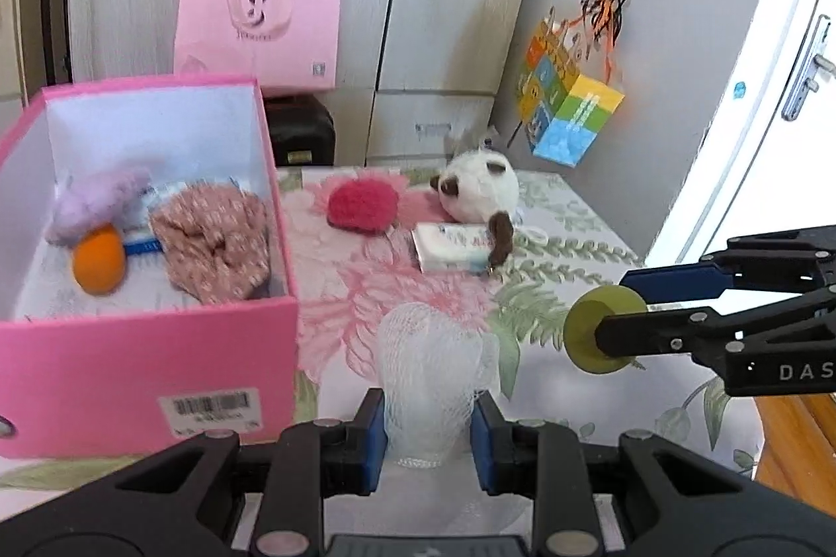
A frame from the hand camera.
Input: If tape were laid horizontally from the left edge of the picture, which would it reach only using more tape, the white plush at (477, 184) or the orange ball?
Output: The white plush
Input: Which edge of the photo, right or left, is the orange ball nearer to?
Output: Left
Input: Which half of the photo should I crop off to remove the pink box at (101, 367), left or right?
Output: Left
Input: If a tool must reach the tissue pack from the side facing the lilac plush at (94, 195), is that right or left, from the camera's view?
Output: Left
